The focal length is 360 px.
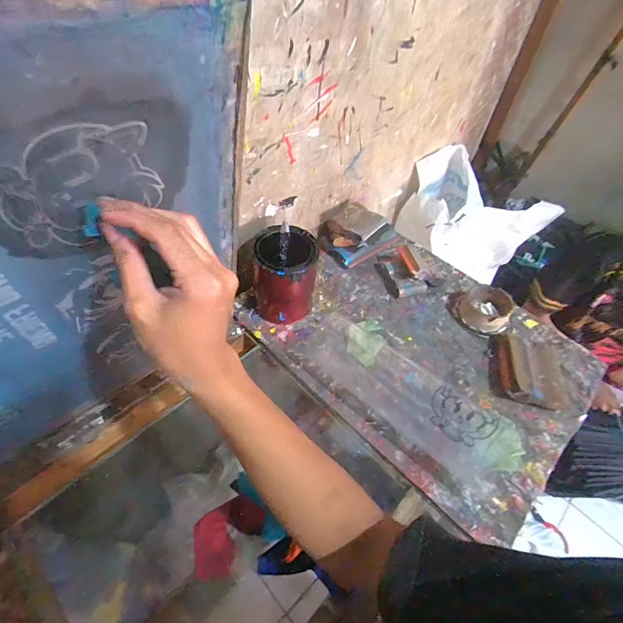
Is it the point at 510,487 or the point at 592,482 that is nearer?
the point at 510,487

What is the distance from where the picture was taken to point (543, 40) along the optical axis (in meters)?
1.494

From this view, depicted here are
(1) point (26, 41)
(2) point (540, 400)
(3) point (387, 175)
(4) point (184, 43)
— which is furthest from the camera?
(3) point (387, 175)

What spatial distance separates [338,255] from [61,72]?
1.911 ft

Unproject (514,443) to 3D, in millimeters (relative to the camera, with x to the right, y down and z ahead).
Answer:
(304, 197, 543)

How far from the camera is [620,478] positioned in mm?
1027

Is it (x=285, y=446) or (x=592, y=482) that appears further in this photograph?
(x=592, y=482)

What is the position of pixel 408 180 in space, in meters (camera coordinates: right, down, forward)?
(0.244, -0.328, 0.912)

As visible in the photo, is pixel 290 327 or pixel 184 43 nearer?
pixel 184 43

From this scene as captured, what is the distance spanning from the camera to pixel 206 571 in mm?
416

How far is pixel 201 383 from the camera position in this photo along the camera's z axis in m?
0.282

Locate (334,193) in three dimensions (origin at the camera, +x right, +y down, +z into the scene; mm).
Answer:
(47, -236, 726)

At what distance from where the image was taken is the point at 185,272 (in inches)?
9.51

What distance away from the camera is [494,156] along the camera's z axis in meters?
1.706

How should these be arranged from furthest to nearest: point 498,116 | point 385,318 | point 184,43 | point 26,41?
point 498,116
point 385,318
point 184,43
point 26,41

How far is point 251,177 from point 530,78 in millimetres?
1659

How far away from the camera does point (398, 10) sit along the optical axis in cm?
55.3

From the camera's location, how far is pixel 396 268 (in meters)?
0.720

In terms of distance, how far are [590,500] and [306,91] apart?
4.192 ft

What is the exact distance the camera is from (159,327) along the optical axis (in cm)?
25.8

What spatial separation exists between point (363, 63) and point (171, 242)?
1.668ft

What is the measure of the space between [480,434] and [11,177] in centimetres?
59.2

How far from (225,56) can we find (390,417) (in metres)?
0.478
